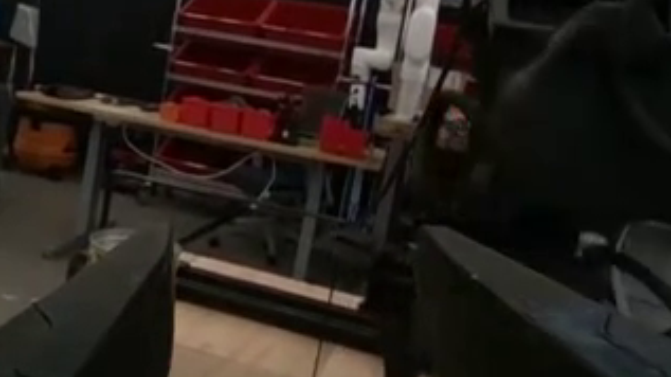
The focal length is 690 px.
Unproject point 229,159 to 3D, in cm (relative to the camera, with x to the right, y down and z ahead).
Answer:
(-56.4, -15.2, 356.8)

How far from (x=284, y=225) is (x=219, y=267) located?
108.11 inches

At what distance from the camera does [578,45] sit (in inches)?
9.91

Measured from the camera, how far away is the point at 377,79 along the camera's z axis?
9.262 ft

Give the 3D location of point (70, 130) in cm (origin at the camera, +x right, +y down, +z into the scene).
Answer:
(-184.1, -40.2, 456.0)

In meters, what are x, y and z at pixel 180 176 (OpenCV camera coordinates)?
(-0.828, -0.063, 3.583)

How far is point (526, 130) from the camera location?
10.04 inches

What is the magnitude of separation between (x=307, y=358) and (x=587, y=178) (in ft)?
1.69

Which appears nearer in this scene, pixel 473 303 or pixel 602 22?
pixel 473 303

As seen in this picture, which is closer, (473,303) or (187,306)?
(473,303)

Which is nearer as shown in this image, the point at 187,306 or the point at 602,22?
the point at 602,22

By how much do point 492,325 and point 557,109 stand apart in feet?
0.60

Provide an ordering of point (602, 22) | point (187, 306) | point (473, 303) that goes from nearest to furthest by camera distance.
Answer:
point (473, 303)
point (602, 22)
point (187, 306)

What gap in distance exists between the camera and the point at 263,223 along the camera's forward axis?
3680 millimetres

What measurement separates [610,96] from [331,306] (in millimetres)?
638

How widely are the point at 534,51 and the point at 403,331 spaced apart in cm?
15.6

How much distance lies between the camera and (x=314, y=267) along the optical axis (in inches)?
136.28

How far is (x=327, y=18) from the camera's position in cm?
403.8

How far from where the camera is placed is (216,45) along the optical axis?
3.96 meters

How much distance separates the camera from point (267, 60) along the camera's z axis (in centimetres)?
400.8

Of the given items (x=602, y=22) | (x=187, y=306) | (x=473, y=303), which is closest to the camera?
(x=473, y=303)

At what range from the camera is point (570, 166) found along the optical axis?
25.5 centimetres
